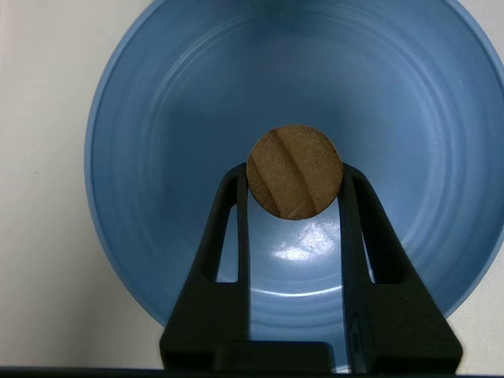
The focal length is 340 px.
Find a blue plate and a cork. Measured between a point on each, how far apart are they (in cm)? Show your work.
Blue plate: at (377, 71), depth ≈ 16.9 cm
Cork: at (293, 167), depth ≈ 11.4 cm
Offset in the image plane ≈ 7.0 cm
Depth offset = 16.9 - 11.4 = 5.5 cm
Straight-line distance = √(offset in the image plane² + depth offset²) = √(7.0² + 5.5²) = 8.9 cm
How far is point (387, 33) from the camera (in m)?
0.16
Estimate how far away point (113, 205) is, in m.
0.17
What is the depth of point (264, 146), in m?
0.12
